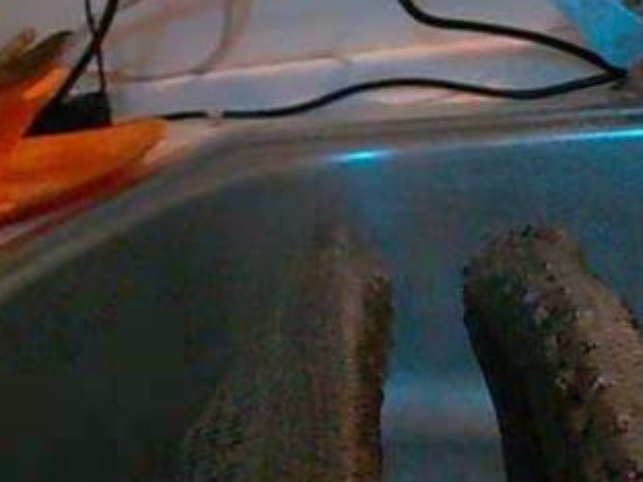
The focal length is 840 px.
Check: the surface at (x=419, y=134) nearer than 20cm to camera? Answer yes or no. no
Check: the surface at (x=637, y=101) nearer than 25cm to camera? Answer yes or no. no
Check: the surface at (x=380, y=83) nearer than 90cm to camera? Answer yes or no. yes
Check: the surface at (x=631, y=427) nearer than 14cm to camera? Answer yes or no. yes
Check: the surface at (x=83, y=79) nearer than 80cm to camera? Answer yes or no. yes
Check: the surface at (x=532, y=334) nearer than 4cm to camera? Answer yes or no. no
